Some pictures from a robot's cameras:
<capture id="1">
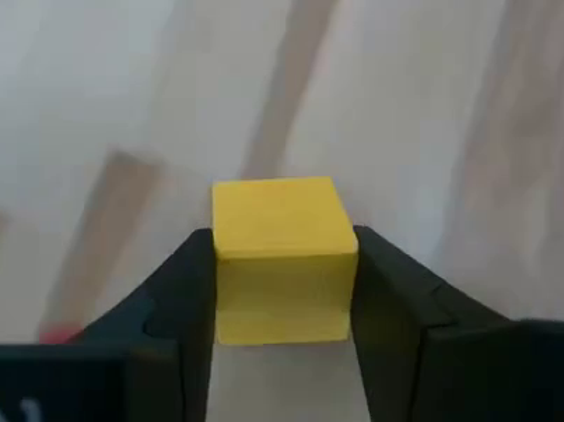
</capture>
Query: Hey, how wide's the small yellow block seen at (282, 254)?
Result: 29 mm
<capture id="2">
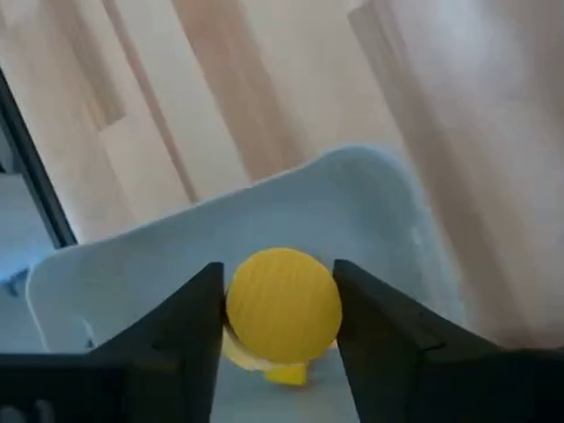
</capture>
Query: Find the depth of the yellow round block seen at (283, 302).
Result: 90 mm
